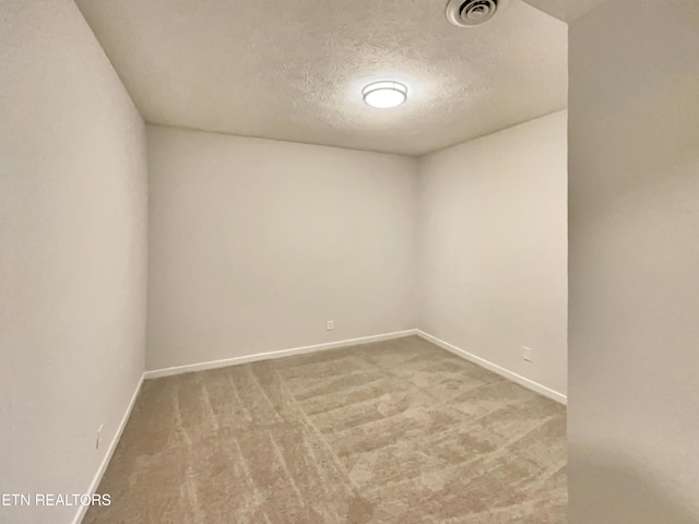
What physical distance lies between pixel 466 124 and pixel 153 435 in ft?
11.9

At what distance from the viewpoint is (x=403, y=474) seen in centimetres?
182

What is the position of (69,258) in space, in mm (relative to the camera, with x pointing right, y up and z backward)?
(-1229, 17, -1394)

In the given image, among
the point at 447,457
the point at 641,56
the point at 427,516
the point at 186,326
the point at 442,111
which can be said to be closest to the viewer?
the point at 641,56

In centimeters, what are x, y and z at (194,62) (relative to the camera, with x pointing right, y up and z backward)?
(-94, 121, -193)

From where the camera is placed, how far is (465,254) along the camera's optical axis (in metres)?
3.66

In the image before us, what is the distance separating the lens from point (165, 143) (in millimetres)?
3064

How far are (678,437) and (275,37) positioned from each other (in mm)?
2203

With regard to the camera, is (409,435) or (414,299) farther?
(414,299)

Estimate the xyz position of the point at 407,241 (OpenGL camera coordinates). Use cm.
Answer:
(81, 28, -438)

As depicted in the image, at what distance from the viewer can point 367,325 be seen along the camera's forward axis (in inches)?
163

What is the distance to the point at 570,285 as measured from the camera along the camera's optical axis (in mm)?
1088

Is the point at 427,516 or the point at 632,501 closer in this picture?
the point at 632,501

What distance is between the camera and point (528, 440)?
2146 mm

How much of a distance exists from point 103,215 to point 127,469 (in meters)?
1.49

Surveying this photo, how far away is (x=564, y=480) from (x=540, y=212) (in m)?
2.03

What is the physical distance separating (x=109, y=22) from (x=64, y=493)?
218cm

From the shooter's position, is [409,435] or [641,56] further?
[409,435]

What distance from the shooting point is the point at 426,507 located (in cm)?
160

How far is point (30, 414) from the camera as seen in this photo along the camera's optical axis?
1089 mm

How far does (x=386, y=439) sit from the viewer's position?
7.06 ft

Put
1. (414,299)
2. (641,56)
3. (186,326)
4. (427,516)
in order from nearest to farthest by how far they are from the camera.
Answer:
(641,56) < (427,516) < (186,326) < (414,299)

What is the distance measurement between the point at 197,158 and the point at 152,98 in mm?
766
